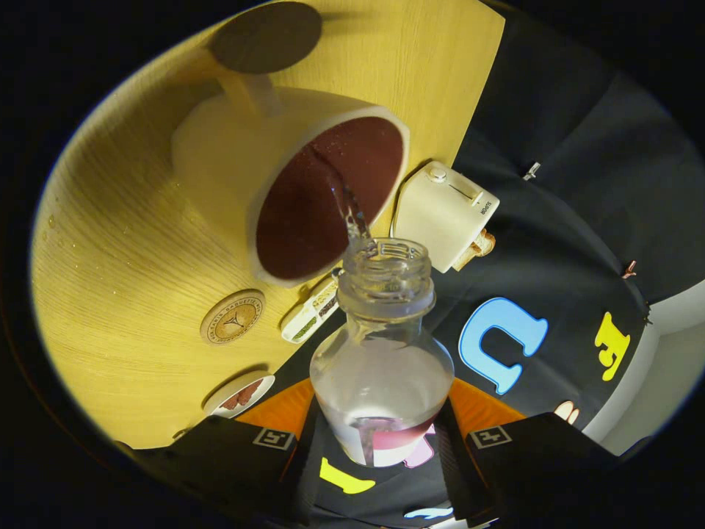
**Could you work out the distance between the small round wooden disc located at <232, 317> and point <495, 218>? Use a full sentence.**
distance from the small round wooden disc located at <232, 317> to point <495, 218> is roughly 897 millimetres

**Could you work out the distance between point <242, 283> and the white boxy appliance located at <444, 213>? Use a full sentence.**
distance from point <242, 283> to the white boxy appliance located at <444, 213> is roughly 328 millimetres

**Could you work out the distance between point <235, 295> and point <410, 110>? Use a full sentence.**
distance from point <235, 295> to point <410, 110> is roughly 324 millimetres

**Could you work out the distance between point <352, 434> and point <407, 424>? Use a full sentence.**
distance from point <352, 434> to point <407, 424> is roughly 30 millimetres

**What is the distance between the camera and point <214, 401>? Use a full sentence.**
Judging by eye, point <214, 401> is 282 millimetres from the camera.

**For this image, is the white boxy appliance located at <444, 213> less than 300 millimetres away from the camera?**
nope

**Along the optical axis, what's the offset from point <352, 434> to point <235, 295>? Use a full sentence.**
Along the optical axis, point <235, 295> is offset behind point <352, 434> by 145 millimetres.

